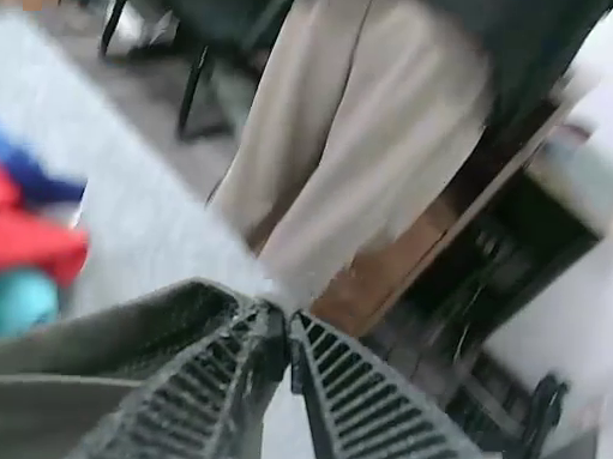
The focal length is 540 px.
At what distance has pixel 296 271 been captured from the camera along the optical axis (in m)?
0.908

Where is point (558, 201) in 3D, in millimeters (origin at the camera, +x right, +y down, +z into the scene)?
(589, -65, 1262)

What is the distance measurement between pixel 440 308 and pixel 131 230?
118.8 cm

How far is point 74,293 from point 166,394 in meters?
0.442

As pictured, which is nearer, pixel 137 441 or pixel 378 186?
pixel 137 441

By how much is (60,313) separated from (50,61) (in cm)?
40.1

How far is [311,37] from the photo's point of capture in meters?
0.787

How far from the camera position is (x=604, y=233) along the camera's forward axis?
1163 mm

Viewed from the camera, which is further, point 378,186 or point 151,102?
point 151,102

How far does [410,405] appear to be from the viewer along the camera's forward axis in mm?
95

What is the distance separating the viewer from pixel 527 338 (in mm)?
1494

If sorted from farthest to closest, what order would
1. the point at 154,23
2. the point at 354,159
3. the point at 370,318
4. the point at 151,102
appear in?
the point at 154,23, the point at 151,102, the point at 370,318, the point at 354,159

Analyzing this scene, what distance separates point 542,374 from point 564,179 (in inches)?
22.52

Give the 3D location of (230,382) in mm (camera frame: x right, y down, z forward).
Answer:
(-14, 29, 102)

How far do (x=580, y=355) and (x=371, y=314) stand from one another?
0.564 metres

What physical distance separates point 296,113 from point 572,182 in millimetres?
737

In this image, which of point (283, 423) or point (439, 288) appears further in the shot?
point (439, 288)

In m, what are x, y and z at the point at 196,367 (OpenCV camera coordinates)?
(-0.021, 0.026, 0.104)

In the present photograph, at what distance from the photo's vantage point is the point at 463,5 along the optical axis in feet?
2.155

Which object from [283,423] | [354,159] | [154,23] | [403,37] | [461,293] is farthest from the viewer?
[154,23]

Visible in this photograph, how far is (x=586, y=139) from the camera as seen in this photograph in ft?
4.755

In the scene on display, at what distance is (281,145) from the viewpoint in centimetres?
89.3

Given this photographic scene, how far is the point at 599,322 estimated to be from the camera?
1341mm
